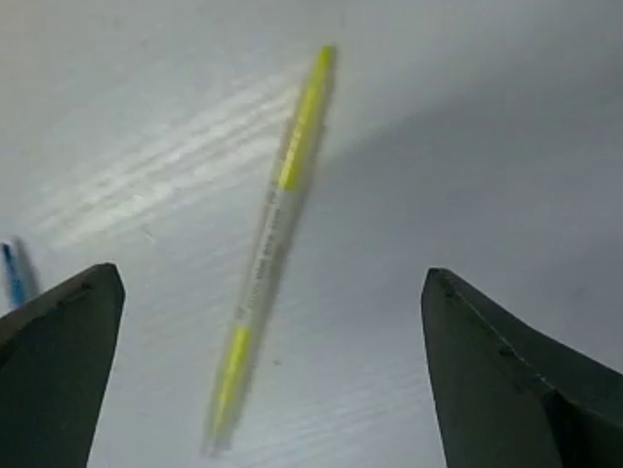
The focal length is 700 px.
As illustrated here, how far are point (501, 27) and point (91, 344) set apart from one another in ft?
0.470

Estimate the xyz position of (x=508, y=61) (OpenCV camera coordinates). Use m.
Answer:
(0.057, -0.050, 0.201)

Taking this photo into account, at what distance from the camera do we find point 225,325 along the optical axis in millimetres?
237

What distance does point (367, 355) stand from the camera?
23.0 centimetres

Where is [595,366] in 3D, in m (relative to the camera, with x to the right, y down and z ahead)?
(0.038, 0.018, 0.095)

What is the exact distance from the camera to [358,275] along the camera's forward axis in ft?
0.737

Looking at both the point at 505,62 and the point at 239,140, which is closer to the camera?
the point at 505,62

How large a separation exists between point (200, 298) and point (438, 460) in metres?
0.095

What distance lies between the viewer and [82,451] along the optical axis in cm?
12.7

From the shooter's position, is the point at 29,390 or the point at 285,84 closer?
the point at 29,390

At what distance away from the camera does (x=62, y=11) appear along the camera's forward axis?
222mm

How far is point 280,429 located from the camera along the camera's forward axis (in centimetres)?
24.2

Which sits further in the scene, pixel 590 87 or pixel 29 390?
pixel 590 87

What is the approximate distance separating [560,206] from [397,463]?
10.1cm

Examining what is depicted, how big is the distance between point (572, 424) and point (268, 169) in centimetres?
16.0

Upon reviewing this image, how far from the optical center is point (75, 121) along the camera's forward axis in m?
0.230

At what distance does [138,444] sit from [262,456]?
0.046 meters

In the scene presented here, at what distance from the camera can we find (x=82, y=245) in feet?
0.789

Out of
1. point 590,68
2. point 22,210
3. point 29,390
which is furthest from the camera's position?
point 22,210

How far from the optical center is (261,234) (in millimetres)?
227

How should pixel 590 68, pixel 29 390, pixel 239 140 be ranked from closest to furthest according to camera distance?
pixel 29 390, pixel 590 68, pixel 239 140

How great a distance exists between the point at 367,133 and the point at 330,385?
0.085 metres

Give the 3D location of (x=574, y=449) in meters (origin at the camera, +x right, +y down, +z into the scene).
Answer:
(0.026, 0.021, 0.070)
